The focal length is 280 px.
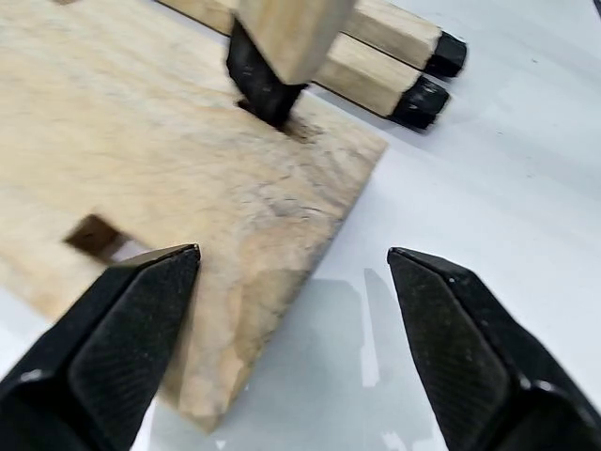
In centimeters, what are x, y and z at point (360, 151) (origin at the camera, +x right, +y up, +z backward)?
(2.8, 4.1, -13.3)

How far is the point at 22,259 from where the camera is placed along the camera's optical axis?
89mm

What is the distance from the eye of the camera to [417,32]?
0.209 meters

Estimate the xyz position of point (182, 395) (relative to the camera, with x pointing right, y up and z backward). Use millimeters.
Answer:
(-34, -45, -82)

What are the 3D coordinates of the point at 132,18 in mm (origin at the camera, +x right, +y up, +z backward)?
(-89, 118, -151)

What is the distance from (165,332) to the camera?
0.074m

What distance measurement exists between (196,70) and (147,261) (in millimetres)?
112

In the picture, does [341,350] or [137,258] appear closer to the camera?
[137,258]

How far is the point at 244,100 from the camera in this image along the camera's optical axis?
5.25 inches

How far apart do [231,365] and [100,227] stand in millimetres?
63

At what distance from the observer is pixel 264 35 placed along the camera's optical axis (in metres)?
0.105

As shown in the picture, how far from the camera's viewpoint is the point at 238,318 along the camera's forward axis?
90 millimetres

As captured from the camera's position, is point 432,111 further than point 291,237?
Yes

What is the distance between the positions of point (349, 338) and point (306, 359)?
2.1 cm

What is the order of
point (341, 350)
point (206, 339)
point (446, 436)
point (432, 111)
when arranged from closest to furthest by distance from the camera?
point (446, 436) → point (206, 339) → point (341, 350) → point (432, 111)

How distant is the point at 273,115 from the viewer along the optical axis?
0.408 feet

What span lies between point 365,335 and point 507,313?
0.235 ft

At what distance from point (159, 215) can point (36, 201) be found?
0.132ft

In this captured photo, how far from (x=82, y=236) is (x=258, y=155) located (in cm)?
6.9

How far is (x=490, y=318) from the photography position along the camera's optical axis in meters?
0.056

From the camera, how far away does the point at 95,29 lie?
14.1cm

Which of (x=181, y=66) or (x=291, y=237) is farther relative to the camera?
(x=181, y=66)

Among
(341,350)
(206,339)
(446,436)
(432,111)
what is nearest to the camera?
(446,436)
